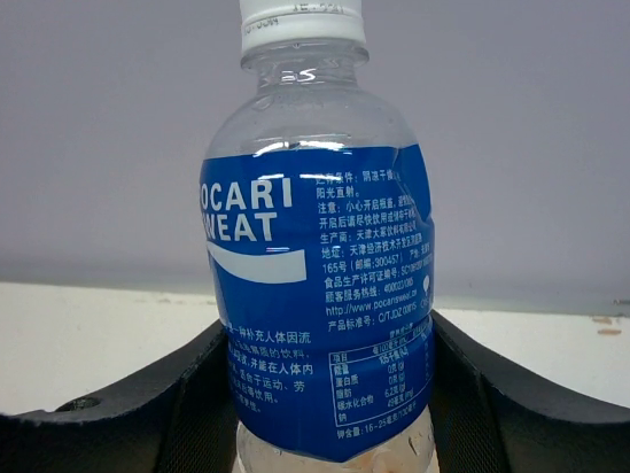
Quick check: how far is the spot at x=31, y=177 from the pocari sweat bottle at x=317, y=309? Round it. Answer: 63 cm
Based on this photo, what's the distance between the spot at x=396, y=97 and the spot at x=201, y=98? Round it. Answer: 20 cm
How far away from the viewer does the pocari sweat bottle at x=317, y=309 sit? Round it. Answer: 9 cm
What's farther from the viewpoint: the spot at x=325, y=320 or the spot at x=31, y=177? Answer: The spot at x=31, y=177
